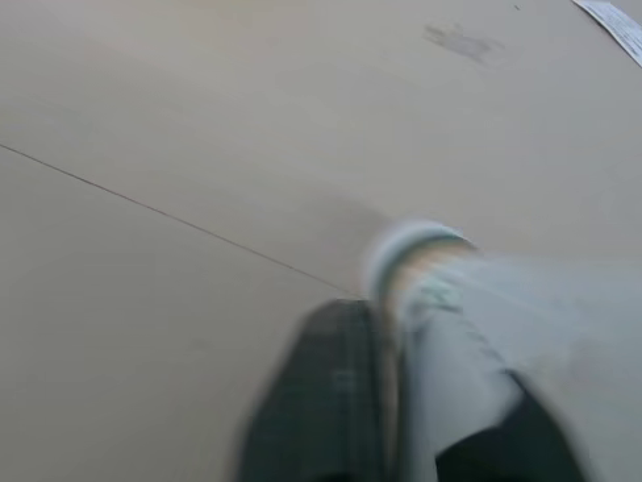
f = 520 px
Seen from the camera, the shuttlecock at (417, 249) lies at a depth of 4.9 inches.
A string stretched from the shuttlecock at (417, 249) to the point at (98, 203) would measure 3.1 inches.
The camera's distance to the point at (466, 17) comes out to 10.2 inches.
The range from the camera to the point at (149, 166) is 5.6 inches.
